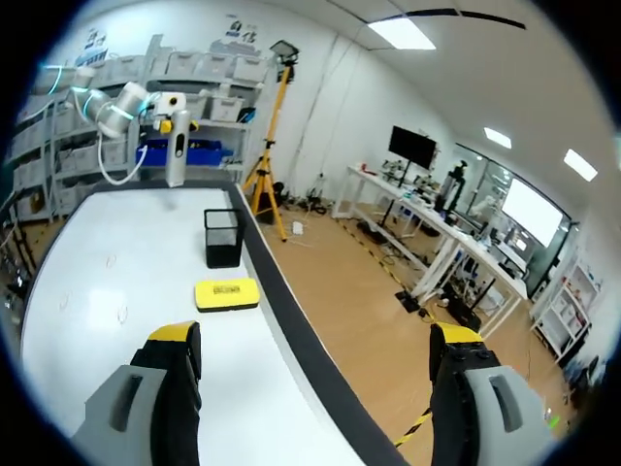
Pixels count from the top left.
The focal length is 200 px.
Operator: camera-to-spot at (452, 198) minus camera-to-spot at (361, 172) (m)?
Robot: From the viewpoint, the spot at (452, 198) is farther than the spot at (361, 172) by approximately 1.6 m.
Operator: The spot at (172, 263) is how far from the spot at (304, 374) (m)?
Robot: As the crow flies, the spot at (304, 374) to the spot at (172, 263) is 0.3 m.
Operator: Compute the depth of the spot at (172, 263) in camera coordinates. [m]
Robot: The spot at (172, 263) has a depth from the camera of 0.3 m.
